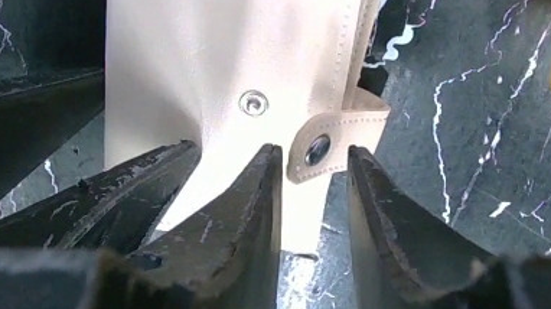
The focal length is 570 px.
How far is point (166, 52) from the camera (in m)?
0.167
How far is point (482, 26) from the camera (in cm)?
17.7
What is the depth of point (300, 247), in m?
0.191
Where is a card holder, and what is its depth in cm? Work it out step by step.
Pixel: (238, 29)
Opposite edges: (106, 61), (389, 110)
Size in the image = sqrt((389 - 106)^2 + (110 - 61)^2) = 287 px
True size: about 8.8 cm
Distance = focal length * true size / size in the image = 570 * 8.8 / 287 = 17.5 cm
